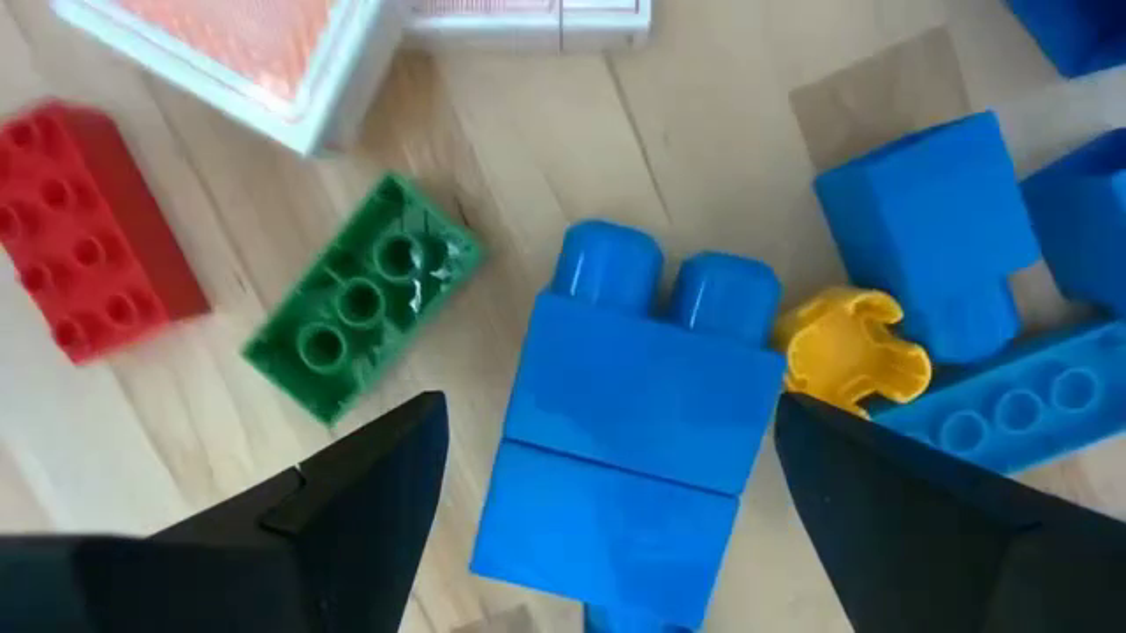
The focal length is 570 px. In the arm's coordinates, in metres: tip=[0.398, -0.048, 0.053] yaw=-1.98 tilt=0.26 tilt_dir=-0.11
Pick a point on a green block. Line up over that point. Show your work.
Green block: at (361, 299)
Where the gripper would land: (618, 390)
Error right in the image ~ -0.069 m
Error up in the image ~ 0.020 m
Image right, in the arm's axes = (cos(yaw), sin(yaw)) = (cos(-1.98), sin(-1.98)) = (-0.398, -0.917)
Image up, in the arm's axes = (-sin(yaw), cos(yaw)) = (0.917, -0.398)
Move = error right * image right + error up * image up = -0.069 * (-0.398, -0.917) + 0.020 * (0.917, -0.398) = (0.046, 0.055) m
Goal = tip + move = (0.398, -0.048) + (0.046, 0.055) = (0.444, 0.007) m
Distance to move = sqrt(0.046**2 + 0.055**2) = 0.072 m
Already lined up (within 0.02 m)? 0.072 >= 0.02, so no
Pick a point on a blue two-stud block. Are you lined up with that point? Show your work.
Blue two-stud block: at (625, 422)
Where the gripper would land: (618, 390)
Error right in the image ~ 0.002 m
Error up in the image ~ -0.009 m
Image right, in the arm's axes = (cos(yaw), sin(yaw)) = (cos(-1.98), sin(-1.98)) = (-0.398, -0.917)
Image up, in the arm's axes = (-sin(yaw), cos(yaw)) = (0.917, -0.398)
Move = error right * image right + error up * image up = 0.002 * (-0.398, -0.917) + (-0.009) * (0.917, -0.398) = (-0.009, 0.002) m
Goal = tip + move = (0.398, -0.048) + (-0.009, 0.002) = (0.389, -0.046) m
Distance to move = sqrt((-0.009)**2 + 0.002**2) = 0.009 m
Lined up (within 0.02 m)? 0.009 < 0.02, so yes
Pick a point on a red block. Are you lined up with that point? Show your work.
Red block: at (97, 231)
Where the gripper would land: (618, 390)
Error right in the image ~ -0.138 m
Error up in the image ~ 0.040 m
Image right, in the arm's axes = (cos(yaw), sin(yaw)) = (cos(-1.98), sin(-1.98)) = (-0.398, -0.917)
Image up, in the arm's axes = (-sin(yaw), cos(yaw)) = (0.917, -0.398)
Move = error right * image right + error up * image up = -0.138 * (-0.398, -0.917) + 0.040 * (0.917, -0.398) = (0.092, 0.111) m
Goal = tip + move = (0.398, -0.048) + (0.092, 0.111) = (0.490, 0.063) m
Distance to move = sqrt(0.092**2 + 0.111**2) = 0.144 m
Lined up (within 0.02 m)? 0.144 >= 0.02, so no
